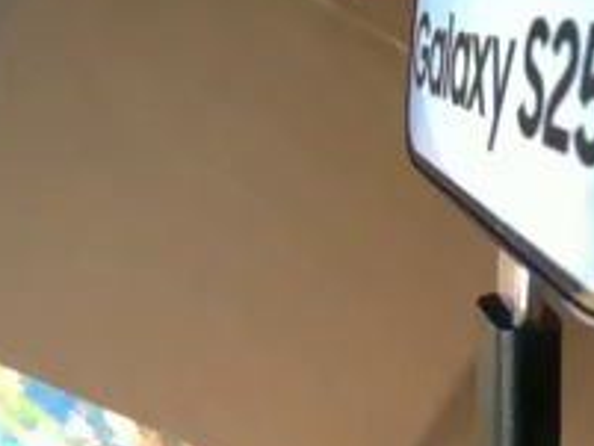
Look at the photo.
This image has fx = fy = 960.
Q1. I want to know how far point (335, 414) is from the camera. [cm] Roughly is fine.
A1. ~91 cm

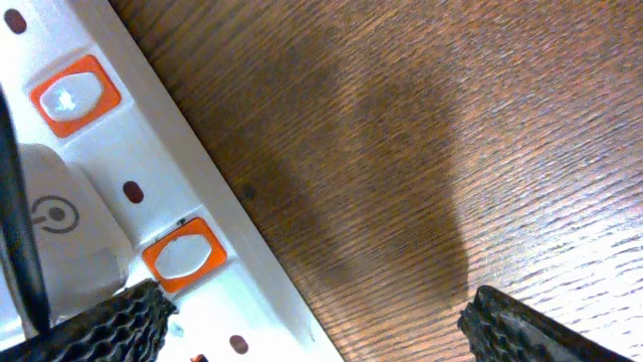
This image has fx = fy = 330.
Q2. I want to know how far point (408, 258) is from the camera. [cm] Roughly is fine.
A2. ~11 cm

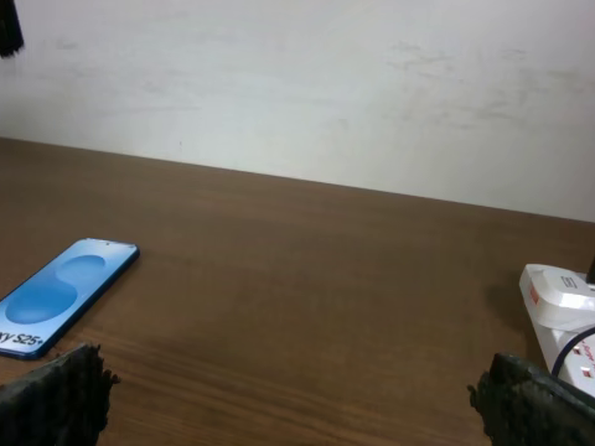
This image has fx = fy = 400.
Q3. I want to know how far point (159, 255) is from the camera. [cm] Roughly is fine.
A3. ~44 cm

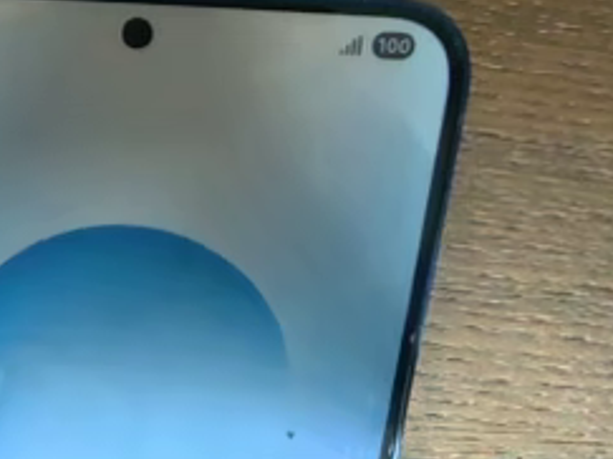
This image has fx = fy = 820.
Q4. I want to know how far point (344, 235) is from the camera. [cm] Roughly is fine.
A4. ~10 cm

